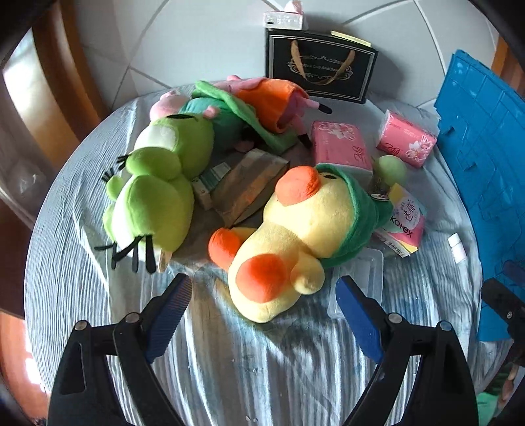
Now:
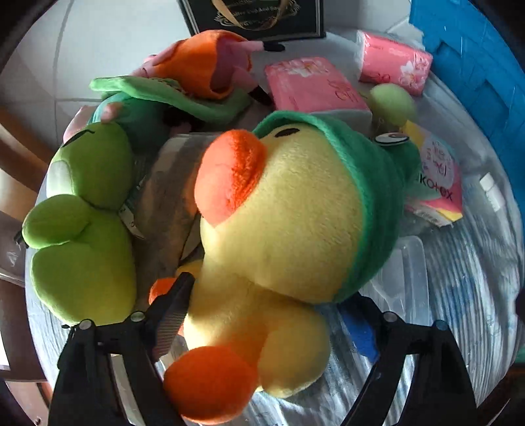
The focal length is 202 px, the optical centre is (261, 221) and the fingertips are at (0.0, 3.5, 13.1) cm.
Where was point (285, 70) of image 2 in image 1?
[327, 129]
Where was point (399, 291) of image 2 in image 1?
[364, 286]
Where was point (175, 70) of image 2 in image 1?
[255, 100]
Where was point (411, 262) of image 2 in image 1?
[375, 271]
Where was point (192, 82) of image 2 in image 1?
[265, 114]
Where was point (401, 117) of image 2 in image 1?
[393, 180]
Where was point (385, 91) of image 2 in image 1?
[388, 161]
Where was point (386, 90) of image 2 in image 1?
[390, 161]
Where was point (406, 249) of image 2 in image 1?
[373, 262]
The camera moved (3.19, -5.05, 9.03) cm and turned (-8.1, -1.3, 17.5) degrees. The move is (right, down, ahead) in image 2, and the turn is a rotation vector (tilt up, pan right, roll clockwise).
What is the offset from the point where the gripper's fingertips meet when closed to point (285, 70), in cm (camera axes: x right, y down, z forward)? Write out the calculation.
Match in image 1: (327, 129)
Lens distortion: too large to triangulate
Depth ≈ 17.5 cm
Right of the camera ≈ 2.6 cm
Down from the camera ≈ -16.6 cm
From the fingertips = (right, down, depth) − fingertips = (2.6, -16.6, 17.5) − (0.0, 3.5, 13.1) = (2.6, -20.1, 4.4) cm
Is that point where the fingertips would close? no
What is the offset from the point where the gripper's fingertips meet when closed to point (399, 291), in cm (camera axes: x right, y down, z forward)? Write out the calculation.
Match in image 1: (364, 286)
Lens distortion: too large to triangulate
Depth ≈ 13.7 cm
Right of the camera ≈ 12.0 cm
Down from the camera ≈ 6.1 cm
From the fingertips = (right, down, depth) − fingertips = (12.0, 6.1, 13.7) − (0.0, 3.5, 13.1) = (12.0, 2.6, 0.6) cm
Is that point where the fingertips would close? no
